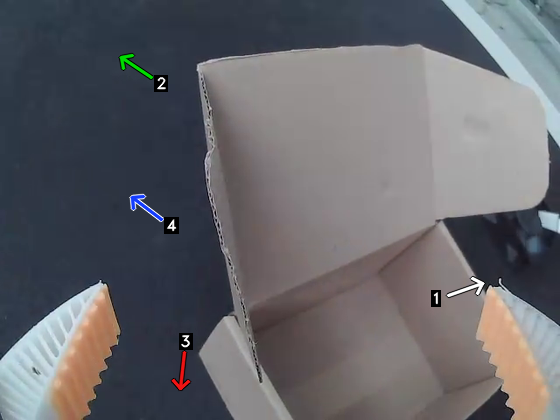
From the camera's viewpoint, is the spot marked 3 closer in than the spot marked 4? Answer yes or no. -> yes
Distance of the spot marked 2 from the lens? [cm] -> 42.7 centimetres
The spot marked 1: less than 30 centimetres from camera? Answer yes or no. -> no
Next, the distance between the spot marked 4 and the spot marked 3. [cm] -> 15.3 centimetres
